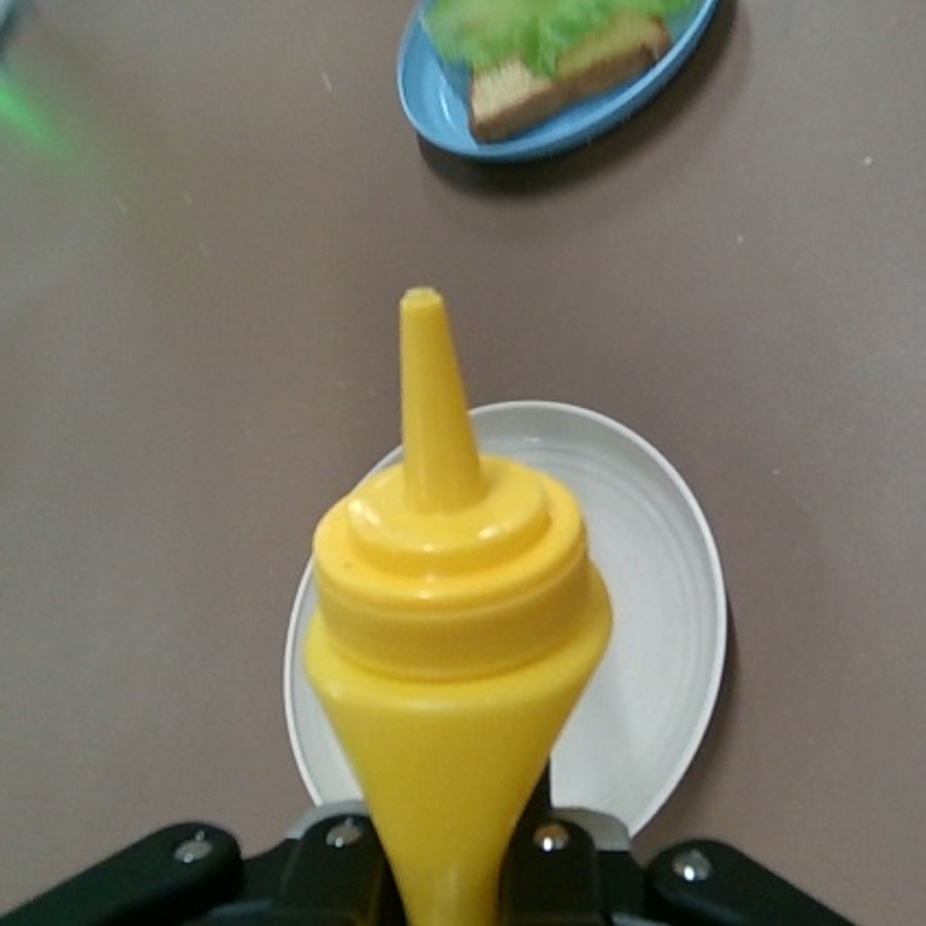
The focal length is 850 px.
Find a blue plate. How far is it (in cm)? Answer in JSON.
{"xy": [431, 88], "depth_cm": 49.3}
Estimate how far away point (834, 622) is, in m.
0.307
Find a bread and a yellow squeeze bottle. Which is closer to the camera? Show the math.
Bread: pixel (514, 99), depth: about 45.8 cm
Yellow squeeze bottle: pixel (459, 628), depth: about 10.7 cm
Compare the depths: 10.7 < 45.8
Answer: yellow squeeze bottle
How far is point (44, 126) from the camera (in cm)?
74.0
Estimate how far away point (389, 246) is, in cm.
48.7
